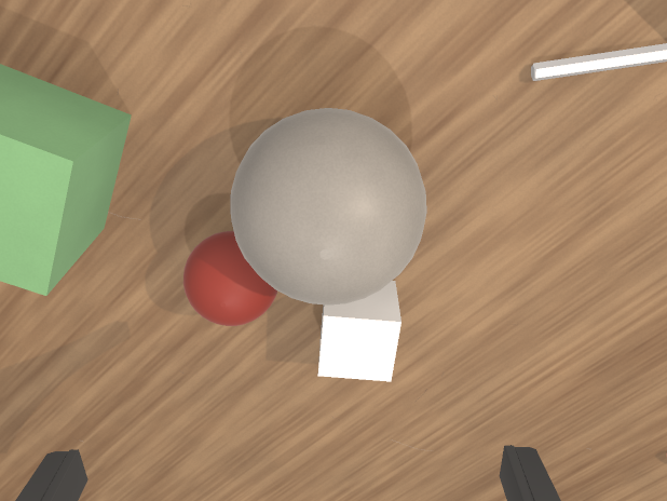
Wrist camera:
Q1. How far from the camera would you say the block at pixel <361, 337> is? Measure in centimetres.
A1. roughly 23.5 cm

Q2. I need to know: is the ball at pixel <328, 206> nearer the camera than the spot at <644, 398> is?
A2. yes

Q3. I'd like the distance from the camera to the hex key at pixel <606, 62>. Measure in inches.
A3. roughly 8.1 in

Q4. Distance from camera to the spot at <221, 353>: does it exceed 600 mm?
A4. no

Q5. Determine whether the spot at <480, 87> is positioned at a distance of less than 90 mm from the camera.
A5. no

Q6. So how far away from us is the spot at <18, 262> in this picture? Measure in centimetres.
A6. roughly 19.4 cm

